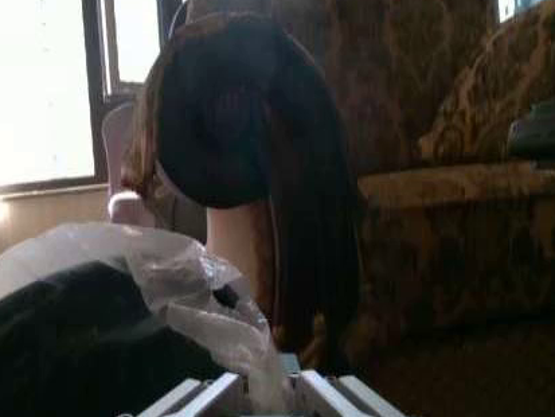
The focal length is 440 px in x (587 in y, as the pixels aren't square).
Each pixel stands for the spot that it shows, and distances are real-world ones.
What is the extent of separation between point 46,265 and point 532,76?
3.370 feet

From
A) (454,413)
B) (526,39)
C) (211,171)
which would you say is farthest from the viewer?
(526,39)

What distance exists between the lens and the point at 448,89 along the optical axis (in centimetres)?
132.2

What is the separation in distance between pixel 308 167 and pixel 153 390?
0.48 metres

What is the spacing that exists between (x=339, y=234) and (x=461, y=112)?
61.6 cm

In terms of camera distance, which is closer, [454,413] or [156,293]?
[156,293]

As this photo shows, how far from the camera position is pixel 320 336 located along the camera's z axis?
0.68 meters

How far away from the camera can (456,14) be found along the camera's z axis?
4.467 feet

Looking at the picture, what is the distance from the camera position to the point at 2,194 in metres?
2.80

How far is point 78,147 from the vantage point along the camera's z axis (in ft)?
9.97

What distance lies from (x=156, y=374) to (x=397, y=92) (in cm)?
118.3

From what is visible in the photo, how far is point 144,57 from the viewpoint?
3.06 metres

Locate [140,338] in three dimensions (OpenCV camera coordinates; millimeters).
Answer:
(-74, 52, 227)

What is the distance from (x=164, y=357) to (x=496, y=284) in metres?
0.63

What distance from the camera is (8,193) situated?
9.191 ft

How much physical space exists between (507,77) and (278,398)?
1014 mm

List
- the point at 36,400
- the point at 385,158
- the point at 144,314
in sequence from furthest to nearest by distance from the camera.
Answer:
the point at 385,158 > the point at 144,314 > the point at 36,400

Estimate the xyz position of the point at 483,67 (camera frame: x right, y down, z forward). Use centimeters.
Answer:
(49.8, -25.7, 113.0)

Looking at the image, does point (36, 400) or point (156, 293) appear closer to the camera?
point (36, 400)

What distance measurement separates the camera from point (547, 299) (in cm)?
73.7

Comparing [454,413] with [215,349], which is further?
[454,413]

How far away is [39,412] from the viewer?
7.93 inches

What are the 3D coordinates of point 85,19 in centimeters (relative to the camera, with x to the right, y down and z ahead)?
(-139.3, -102.4, 304.6)
